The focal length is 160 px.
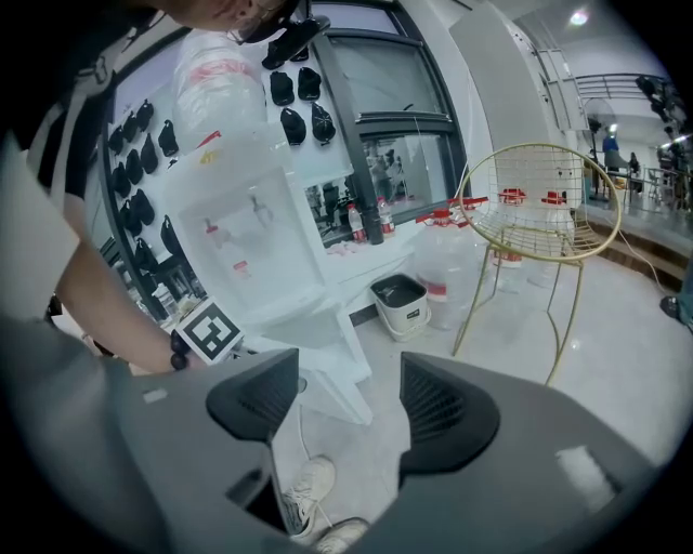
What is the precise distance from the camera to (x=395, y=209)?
1.218 meters

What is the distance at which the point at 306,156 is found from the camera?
85.3 cm

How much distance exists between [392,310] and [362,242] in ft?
1.461

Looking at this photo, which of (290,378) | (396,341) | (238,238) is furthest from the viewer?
(396,341)

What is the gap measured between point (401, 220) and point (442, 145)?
866mm

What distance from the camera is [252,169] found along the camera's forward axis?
0.269 meters

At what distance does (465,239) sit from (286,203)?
1.934ft

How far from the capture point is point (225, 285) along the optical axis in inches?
13.58

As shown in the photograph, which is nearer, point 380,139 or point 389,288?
point 389,288

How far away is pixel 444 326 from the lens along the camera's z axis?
67.6 centimetres

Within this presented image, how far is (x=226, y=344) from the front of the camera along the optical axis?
165 millimetres

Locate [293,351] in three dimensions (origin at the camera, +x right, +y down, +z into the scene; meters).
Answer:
(-0.035, 0.049, 0.094)

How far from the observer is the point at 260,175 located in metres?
0.282

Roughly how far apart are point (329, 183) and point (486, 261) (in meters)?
0.947

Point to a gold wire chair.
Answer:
[540, 216]

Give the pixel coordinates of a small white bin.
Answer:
(399, 301)

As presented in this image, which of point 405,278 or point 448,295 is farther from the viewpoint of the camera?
point 405,278

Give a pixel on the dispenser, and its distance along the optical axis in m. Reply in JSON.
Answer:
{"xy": [253, 249], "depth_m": 0.349}

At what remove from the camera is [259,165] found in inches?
10.66

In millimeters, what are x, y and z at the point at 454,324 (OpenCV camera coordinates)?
(489, 239, 669)
